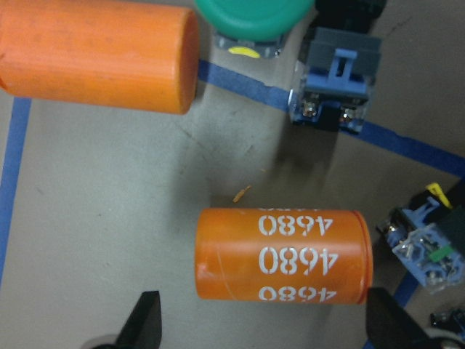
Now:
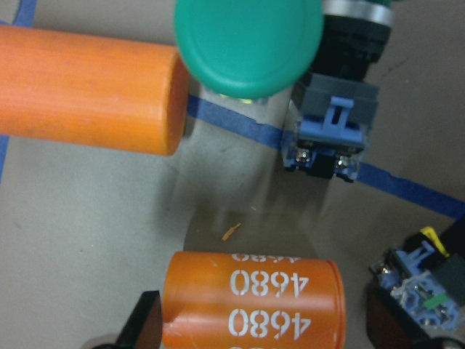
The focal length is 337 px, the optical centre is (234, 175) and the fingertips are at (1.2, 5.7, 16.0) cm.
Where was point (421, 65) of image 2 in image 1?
[424, 24]
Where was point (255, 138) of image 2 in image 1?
[263, 100]
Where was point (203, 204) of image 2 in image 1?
[215, 167]
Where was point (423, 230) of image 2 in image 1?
[429, 186]
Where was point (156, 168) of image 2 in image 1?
[169, 132]
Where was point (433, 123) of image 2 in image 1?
[437, 81]
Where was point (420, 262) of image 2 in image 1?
[425, 217]
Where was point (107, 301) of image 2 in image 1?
[125, 264]
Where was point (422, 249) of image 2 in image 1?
[427, 204]
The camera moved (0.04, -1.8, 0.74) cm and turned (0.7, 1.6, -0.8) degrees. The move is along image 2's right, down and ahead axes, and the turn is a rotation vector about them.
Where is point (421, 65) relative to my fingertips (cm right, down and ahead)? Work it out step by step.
Same point in image 1: (424, 24)
Lens distortion: small
Corrected for the turn = (424, 24) rotated by (-0.7, -1.6, 0.8) degrees = (413, 34)
Disparity in y = 34 - 65 = -31 px
Pixels from centre = 34 - 175 = -141 px
Depth = (focal length * move down - pixels from centre * move ahead) / disparity = (337 * (-1.8) - (-141) * 0.74) / (-31) = (-606.6 - (-104.34)) / (-31) = -502.26 / (-31) = 16.2 cm
Right of the camera = (x - centre x) * depth / focal length = (421 - 234) * 16.2 / 337 = 9.0 cm
Down from the camera = (y - centre y) * depth / focal length = (65 - 175) * 16.2 / 337 = -5.3 cm
From the fingertips = (right, down, depth) - fingertips = (9.0, -5.3, 16.2) - (1.2, 5.7, 16.0) = (7.8, -11.0, 0.2) cm
Is that point where the fingertips would close? no
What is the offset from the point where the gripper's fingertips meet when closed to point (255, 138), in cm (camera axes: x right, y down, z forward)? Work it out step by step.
Same point in image 1: (263, 100)
Lens distortion: small
Corrected for the turn = (263, 100) rotated by (-0.7, -1.6, 0.8) degrees = (254, 105)
Disparity in y = 105 - 138 = -33 px
Pixels from centre = 105 - 175 = -70 px
Depth = (focal length * move down - pixels from centre * move ahead) / disparity = (337 * (-1.8) - (-70) * 0.74) / (-33) = (-606.6 - (-51.8)) / (-33) = -554.8 / (-33) = 16.8 cm
Right of the camera = (x - centre x) * depth / focal length = (255 - 234) * 16.8 / 337 = 1.0 cm
Down from the camera = (y - centre y) * depth / focal length = (138 - 175) * 16.8 / 337 = -1.8 cm
From the fingertips = (right, down, depth) - fingertips = (1.0, -1.8, 16.8) - (1.2, 5.7, 16.0) = (-0.2, -7.5, 0.8) cm
Is that point where the fingertips would close? no
